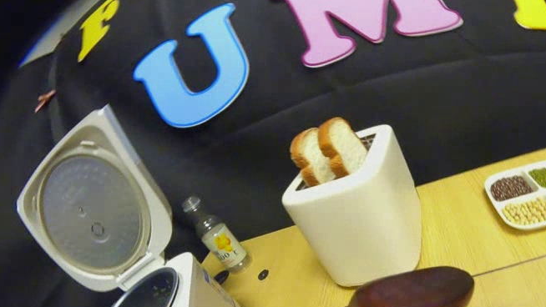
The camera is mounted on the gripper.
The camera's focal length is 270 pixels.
Which of the two, point 539,96 or point 499,181, is further from the camera?
A. point 499,181
B. point 539,96
B
What's the range from the camera to point 218,162?
A. 26.6 inches
B. 12.7 inches
A
Report the depth value at point 295,194.
A. 11.6 inches
B. 7.4 inches
A
